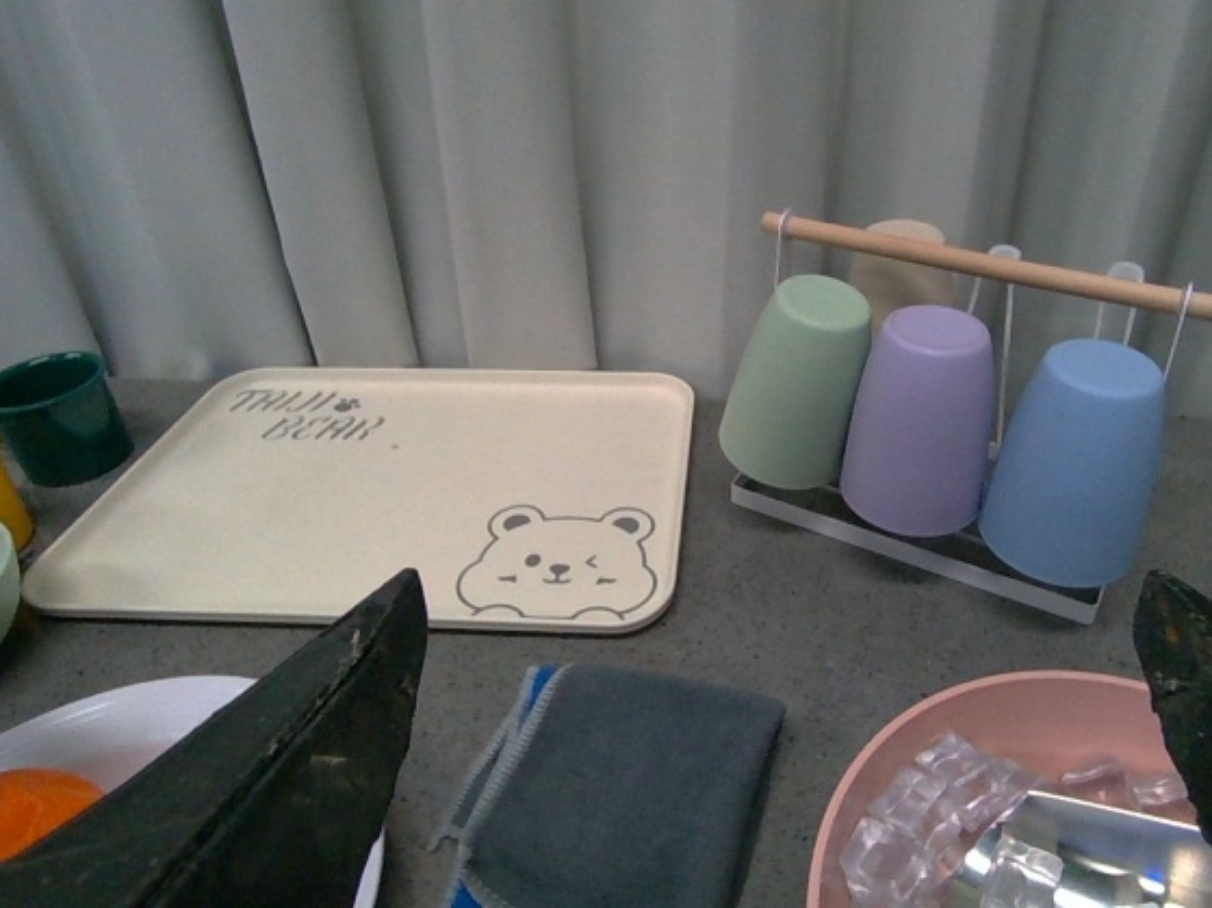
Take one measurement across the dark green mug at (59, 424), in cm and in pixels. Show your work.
True size ≈ 9.5 cm
Edge pixels: (37, 359), (79, 482)
Apparent size = sqrt((79 - 37)^2 + (482 - 359)^2) = 130 px
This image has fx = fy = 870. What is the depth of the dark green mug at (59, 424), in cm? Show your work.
Depth = focal length * true size / apparent size = 870 * 9.5 / 130 = 63.6 cm
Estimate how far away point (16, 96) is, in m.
0.607
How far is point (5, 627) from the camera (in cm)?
46.0
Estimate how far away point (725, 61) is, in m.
0.548
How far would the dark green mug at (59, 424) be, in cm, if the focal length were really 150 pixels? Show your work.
Depth = focal length * true size / apparent size = 150 * 9.5 / 130 = 11.0 cm
